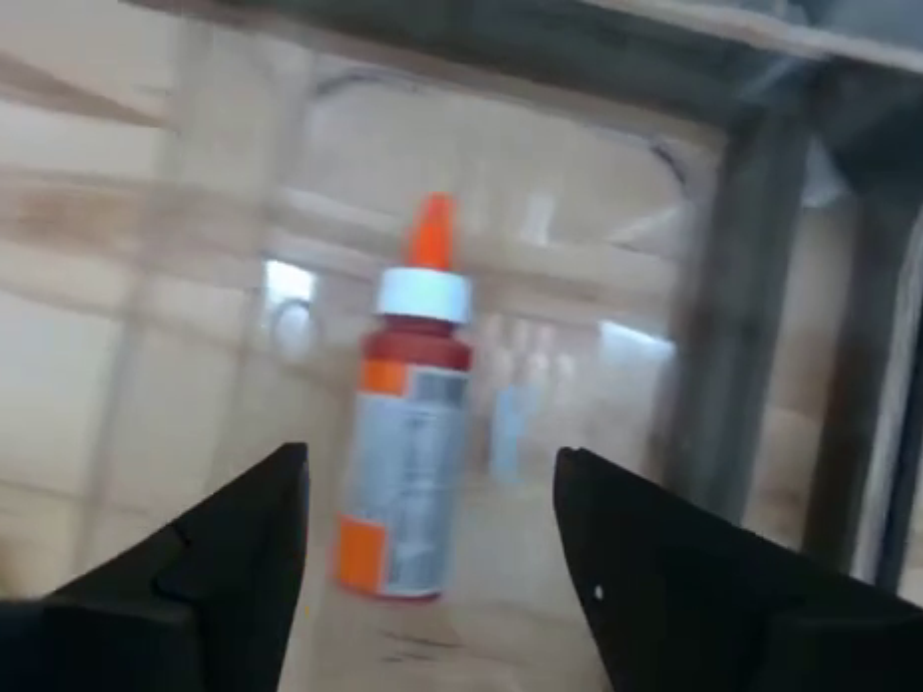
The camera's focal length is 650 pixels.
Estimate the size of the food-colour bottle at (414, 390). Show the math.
Actual span ~ 12.9 cm
Edges: (386, 598), (441, 195)
Span in pixels = sqrt((441 - 386)**2 + (598 - 195)**2) = 407 px
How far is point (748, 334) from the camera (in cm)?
21.1
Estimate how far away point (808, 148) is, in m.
0.210
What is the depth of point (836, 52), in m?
0.200
